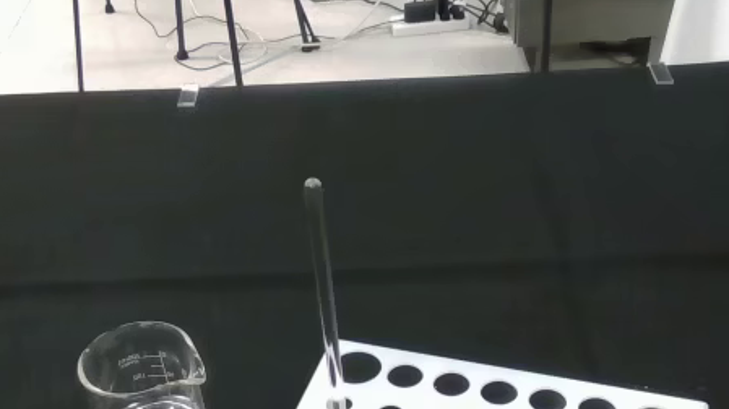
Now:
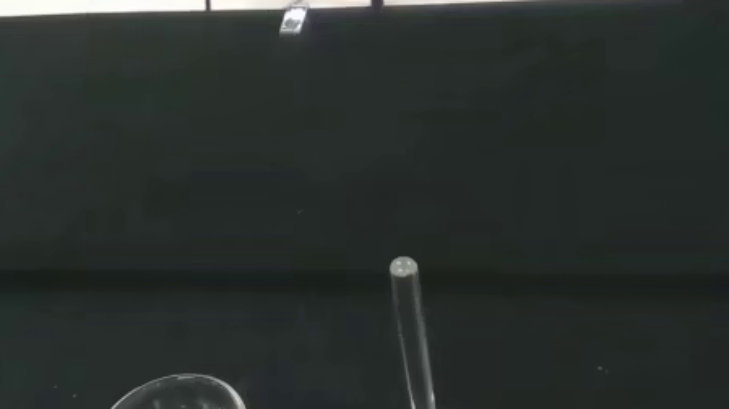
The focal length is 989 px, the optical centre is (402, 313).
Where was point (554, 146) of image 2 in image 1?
[405, 181]
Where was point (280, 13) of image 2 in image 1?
[175, 91]
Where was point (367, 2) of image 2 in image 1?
hidden
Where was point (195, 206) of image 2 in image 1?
[120, 234]
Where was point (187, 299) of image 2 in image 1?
[121, 300]
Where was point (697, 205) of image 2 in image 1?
[513, 216]
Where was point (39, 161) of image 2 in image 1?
out of view
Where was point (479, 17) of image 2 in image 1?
[340, 90]
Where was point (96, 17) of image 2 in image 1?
[17, 97]
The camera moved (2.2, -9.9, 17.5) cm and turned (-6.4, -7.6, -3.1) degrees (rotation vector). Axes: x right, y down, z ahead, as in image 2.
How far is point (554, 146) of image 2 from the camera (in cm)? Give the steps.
In image 1: (405, 181)
Lens distortion: small
Without the rotation = (405, 181) rotated by (6.4, 7.6, 3.1) degrees = (549, 68)
Disparity in y = 68 - 146 = -78 px
Pixels from centre = 68 - 313 = -245 px
Depth = (focal length * move down - pixels from centre * move ahead) / disparity = (989 * (-9.9) - (-245) * 17.5) / (-78) = (-9791.1 - (-4287.5)) / (-78) = -5503.6 / (-78) = 70.6 cm
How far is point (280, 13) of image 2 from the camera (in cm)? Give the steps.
In image 1: (175, 91)
Lens distortion: small
Without the rotation = (175, 91) rotated by (6.4, 7.6, 3.1) degrees = (320, -31)
Disparity in y = -31 - 13 = -44 px
Pixels from centre = -31 - 313 = -344 px
Depth = (focal length * move down - pixels from centre * move ahead) / disparity = (989 * (-9.9) - (-344) * 17.5) / (-44) = (-9791.1 - (-6020)) / (-44) = -3771.1 / (-44) = 85.7 cm
